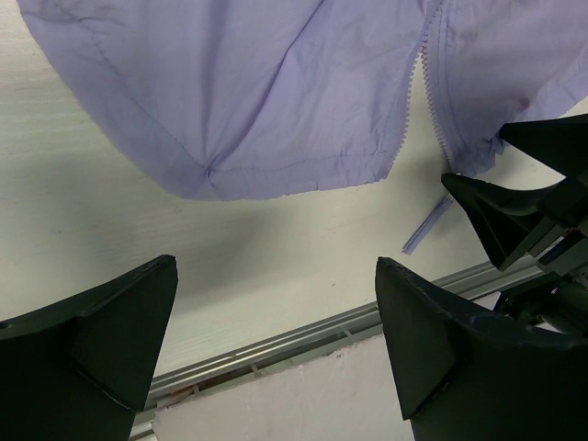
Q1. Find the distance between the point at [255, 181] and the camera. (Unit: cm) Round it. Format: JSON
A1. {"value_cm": 21}

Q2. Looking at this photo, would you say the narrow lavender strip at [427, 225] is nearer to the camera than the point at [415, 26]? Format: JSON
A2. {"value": false}

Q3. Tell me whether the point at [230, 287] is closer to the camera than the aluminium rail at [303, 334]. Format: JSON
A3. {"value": true}

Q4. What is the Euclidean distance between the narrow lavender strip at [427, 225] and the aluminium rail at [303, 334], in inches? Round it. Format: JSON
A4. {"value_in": 5}

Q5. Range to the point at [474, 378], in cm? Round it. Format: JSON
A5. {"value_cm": 7}

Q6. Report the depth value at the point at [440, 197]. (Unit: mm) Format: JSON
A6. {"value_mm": 289}

